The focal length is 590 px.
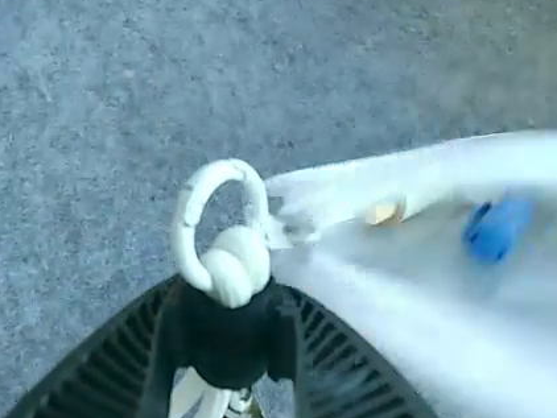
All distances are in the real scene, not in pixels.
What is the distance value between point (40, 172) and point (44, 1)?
10.1 centimetres

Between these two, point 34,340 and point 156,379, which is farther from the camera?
point 34,340

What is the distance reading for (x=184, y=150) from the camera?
0.269 m

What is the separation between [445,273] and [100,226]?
5.91 inches

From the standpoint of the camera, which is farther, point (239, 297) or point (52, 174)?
point (52, 174)

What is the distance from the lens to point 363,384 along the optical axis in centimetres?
9.6

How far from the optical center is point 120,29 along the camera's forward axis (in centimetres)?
29.6

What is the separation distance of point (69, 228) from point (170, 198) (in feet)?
0.142

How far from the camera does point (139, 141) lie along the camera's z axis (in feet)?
0.870

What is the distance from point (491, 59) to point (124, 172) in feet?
0.765

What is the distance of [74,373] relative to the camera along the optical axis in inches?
3.74

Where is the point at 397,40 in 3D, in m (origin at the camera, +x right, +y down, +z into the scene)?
(0.070, -0.099, 0.347)

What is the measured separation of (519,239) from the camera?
28.9 cm

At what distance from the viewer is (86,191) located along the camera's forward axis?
0.808ft

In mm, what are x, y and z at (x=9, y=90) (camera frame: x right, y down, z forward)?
(-119, -53, 261)

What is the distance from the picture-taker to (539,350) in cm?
26.0

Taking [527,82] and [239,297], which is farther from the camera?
[527,82]

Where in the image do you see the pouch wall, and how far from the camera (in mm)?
[540,286], 278 mm

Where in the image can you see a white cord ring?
(221, 223)
